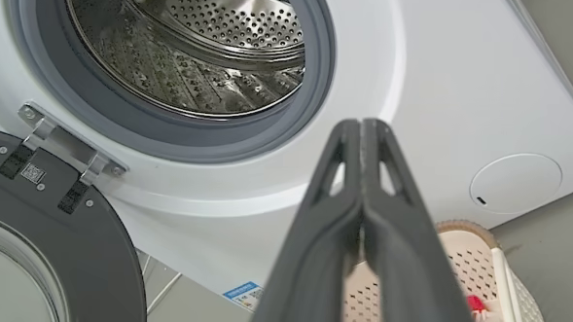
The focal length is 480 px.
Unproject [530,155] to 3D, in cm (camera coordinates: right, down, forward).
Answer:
(28.8, -0.5, 54.5)

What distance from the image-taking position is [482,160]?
1.831ft

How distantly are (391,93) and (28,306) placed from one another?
0.457 m

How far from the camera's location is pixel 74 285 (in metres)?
0.602

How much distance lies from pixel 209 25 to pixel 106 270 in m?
0.499

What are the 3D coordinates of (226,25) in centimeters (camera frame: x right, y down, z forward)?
(-11.6, -25.9, 92.8)

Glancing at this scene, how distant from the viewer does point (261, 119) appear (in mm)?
629

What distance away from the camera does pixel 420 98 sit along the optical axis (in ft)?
1.658

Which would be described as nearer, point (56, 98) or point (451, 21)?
point (451, 21)

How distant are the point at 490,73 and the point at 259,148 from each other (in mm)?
294

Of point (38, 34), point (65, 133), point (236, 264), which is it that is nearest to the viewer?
point (38, 34)

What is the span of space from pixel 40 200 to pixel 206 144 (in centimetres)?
19.5

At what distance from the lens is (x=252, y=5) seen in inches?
35.04

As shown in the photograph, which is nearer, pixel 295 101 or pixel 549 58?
pixel 549 58

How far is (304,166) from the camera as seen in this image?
0.625 m

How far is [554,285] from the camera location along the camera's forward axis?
0.573m

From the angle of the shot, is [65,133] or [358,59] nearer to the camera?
[358,59]

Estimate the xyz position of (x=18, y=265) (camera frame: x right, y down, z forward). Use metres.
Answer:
(-0.286, 0.110, 0.573)

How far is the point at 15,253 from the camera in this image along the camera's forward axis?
573mm

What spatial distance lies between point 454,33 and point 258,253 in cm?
44.0

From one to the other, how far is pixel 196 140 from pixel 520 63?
41.0 centimetres

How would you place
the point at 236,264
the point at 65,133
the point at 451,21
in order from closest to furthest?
the point at 451,21 < the point at 65,133 < the point at 236,264

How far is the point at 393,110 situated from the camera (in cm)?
52.2
